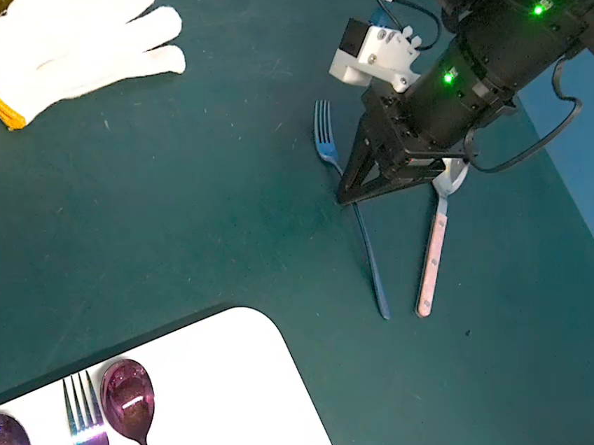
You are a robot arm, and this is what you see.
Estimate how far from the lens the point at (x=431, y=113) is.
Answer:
I'd say 16.0in.
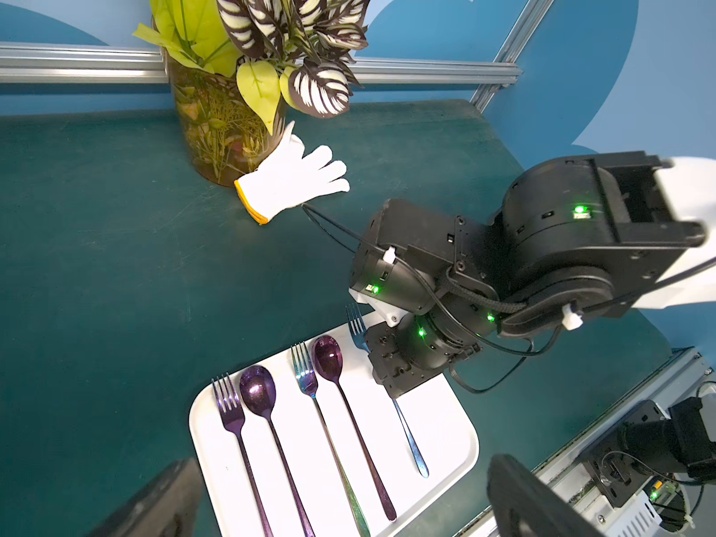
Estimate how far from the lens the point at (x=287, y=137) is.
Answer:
I'd say 18.2in.
